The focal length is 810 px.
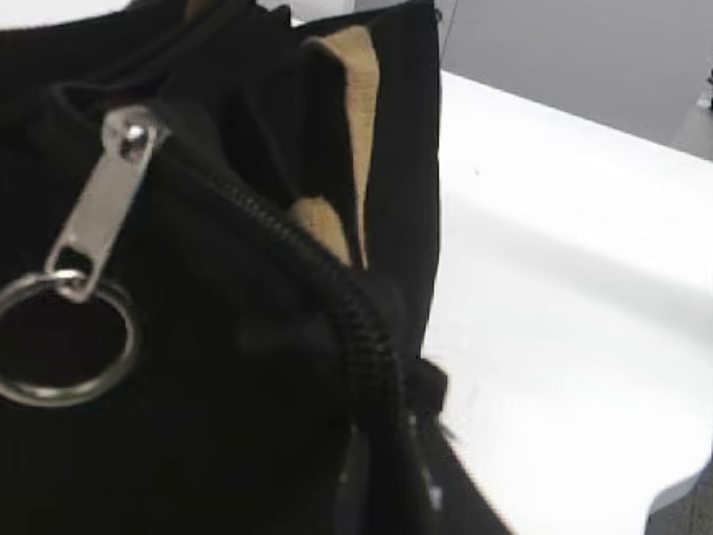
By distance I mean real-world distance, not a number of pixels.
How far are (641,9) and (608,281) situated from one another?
1.809ft

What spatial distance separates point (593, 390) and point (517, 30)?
0.659m

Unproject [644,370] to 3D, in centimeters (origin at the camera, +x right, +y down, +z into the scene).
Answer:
(15.7, 5.6, 44.0)

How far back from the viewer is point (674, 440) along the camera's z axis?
1.326 feet

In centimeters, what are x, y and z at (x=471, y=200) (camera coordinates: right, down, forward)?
(7.8, -4.6, 54.8)

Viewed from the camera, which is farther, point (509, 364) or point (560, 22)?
point (560, 22)

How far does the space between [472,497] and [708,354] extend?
16.44 inches

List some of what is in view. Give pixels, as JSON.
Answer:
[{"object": "small slippery zipper", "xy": [101, 207]}]

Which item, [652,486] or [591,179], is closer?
[652,486]

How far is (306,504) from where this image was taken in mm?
89

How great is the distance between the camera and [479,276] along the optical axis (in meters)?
0.478

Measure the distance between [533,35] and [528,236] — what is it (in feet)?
1.720

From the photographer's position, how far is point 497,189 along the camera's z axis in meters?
0.568

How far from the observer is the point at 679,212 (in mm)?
595

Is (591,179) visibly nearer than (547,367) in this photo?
No

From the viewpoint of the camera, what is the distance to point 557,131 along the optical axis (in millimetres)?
668

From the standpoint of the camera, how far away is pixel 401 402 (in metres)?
0.112

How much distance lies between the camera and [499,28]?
97.6cm
